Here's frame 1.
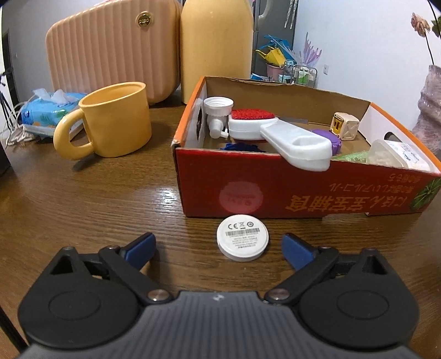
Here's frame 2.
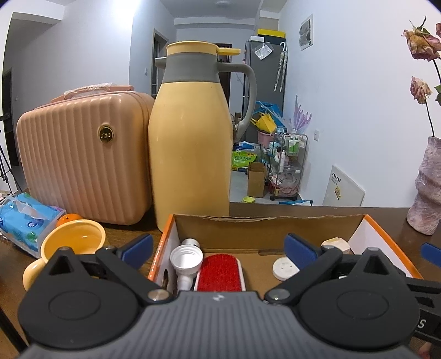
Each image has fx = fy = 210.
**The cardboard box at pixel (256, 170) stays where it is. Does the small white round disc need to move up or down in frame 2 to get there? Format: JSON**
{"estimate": "up"}

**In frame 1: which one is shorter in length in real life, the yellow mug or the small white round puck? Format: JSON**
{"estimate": "small white round puck"}

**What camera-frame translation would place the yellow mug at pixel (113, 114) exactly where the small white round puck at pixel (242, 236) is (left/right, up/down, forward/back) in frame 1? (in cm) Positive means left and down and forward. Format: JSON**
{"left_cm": -14.3, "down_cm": 12.3, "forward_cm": -5.6}

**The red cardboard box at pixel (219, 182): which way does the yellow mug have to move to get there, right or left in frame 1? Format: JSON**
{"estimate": "right"}

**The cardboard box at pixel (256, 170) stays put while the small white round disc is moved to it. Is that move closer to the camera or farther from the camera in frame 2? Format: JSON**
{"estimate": "farther"}

